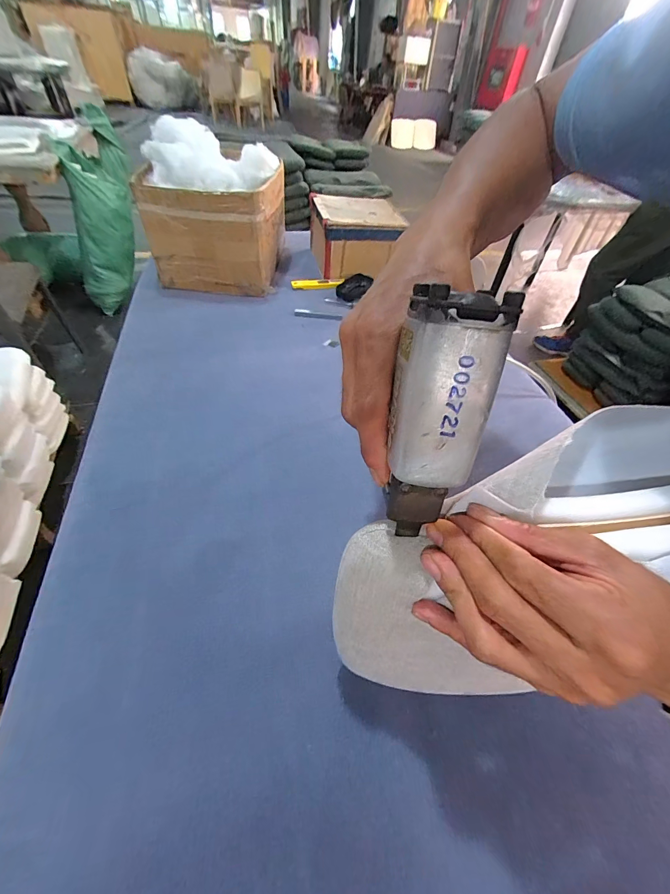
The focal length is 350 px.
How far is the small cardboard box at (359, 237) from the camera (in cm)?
84.6
